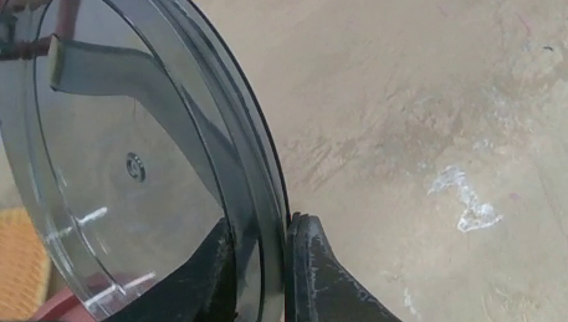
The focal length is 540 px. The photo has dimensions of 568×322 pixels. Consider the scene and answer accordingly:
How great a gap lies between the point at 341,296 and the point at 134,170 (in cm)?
11.1

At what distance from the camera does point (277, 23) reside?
0.568 metres

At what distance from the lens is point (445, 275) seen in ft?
1.292

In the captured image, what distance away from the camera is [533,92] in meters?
0.425

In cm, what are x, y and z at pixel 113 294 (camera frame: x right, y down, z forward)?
(-6.4, 5.0, 20.5)

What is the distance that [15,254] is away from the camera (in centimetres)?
54.2

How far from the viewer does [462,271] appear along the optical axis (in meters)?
0.390

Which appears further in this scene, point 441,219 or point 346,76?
point 346,76

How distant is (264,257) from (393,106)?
0.359 metres

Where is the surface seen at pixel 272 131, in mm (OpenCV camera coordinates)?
(-10, -29, 509)

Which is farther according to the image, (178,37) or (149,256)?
(149,256)

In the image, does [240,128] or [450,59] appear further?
[450,59]

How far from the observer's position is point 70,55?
173mm

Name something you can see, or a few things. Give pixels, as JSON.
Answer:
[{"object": "clear lid", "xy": [127, 146]}]

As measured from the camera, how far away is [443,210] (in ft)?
1.361

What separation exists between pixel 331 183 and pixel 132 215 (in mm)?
286

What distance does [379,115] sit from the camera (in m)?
0.472

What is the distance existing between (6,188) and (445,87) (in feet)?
1.626
